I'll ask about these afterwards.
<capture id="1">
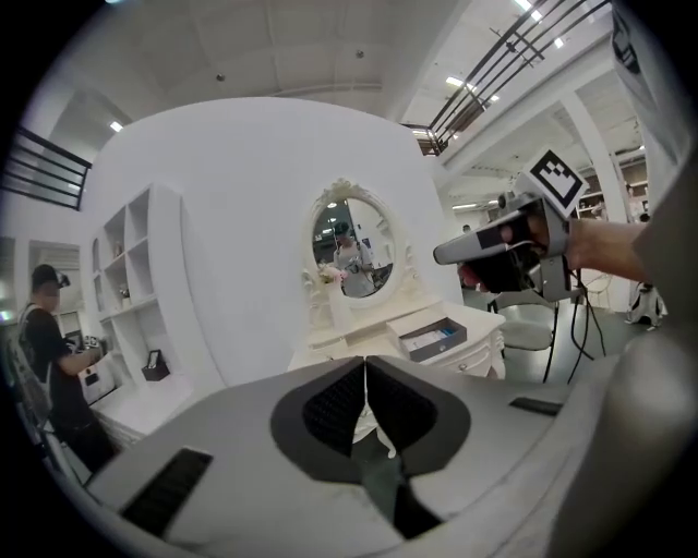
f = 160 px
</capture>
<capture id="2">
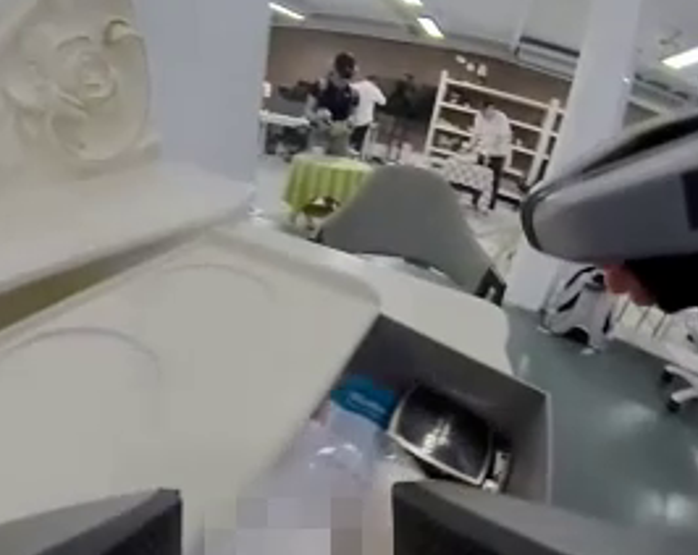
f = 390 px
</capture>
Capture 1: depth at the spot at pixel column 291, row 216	81.5cm
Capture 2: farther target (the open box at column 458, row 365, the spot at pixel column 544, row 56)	the spot at pixel column 544, row 56
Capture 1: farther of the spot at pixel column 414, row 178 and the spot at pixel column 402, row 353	the spot at pixel column 414, row 178
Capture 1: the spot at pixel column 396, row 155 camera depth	91.9cm
